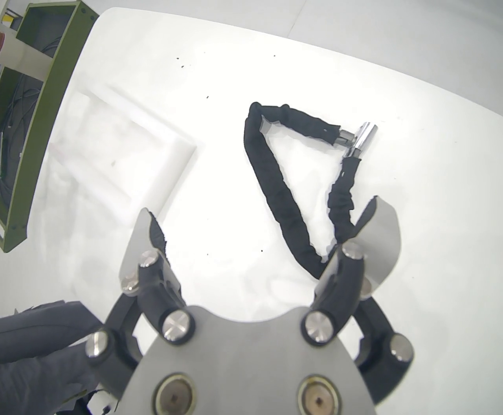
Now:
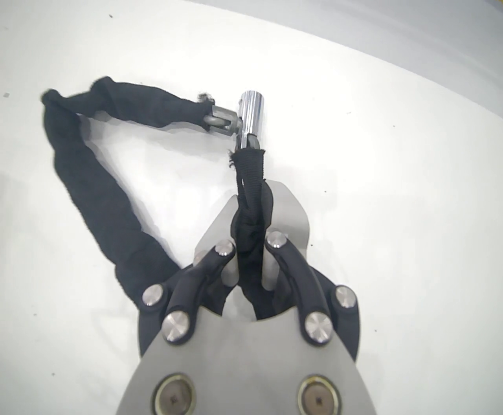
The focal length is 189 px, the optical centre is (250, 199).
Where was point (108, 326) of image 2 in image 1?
[248, 231]
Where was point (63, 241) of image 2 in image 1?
[233, 182]
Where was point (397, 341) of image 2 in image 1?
[428, 290]
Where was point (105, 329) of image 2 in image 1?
[246, 233]
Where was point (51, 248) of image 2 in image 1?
[226, 185]
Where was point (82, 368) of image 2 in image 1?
[226, 252]
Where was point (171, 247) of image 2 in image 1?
[292, 195]
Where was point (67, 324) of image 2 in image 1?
[225, 226]
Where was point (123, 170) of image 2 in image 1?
[272, 149]
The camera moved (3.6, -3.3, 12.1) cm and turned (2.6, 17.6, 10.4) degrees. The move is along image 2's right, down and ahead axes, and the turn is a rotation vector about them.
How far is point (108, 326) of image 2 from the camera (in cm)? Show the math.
In image 1: (248, 231)
Lens distortion: too large to triangulate
Depth by eye ≈ 13.9 cm
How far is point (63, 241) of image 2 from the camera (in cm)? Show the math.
In image 1: (233, 182)
Lens distortion: too large to triangulate
Depth by eye ≈ 13.9 cm
